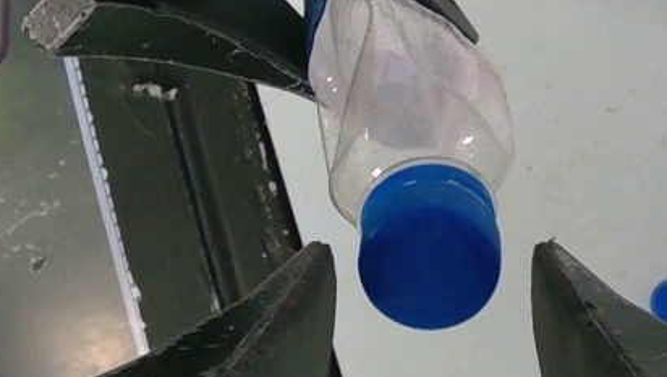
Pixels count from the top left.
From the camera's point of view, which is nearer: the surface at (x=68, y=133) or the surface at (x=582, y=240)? From the camera's viewpoint, the closer of the surface at (x=68, y=133) and the surface at (x=582, y=240) is the surface at (x=582, y=240).
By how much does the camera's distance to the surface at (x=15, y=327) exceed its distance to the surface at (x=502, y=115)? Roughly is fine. The front-to-back separation from the surface at (x=502, y=115) back to the surface at (x=15, y=327) is 14 inches.
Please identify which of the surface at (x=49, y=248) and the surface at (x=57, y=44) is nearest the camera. Between the surface at (x=49, y=248) and the surface at (x=57, y=44), the one that comes first in depth is the surface at (x=57, y=44).
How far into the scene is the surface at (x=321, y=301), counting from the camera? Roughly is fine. Relative to the camera, the surface at (x=321, y=301) sits at a depth of 5 inches.
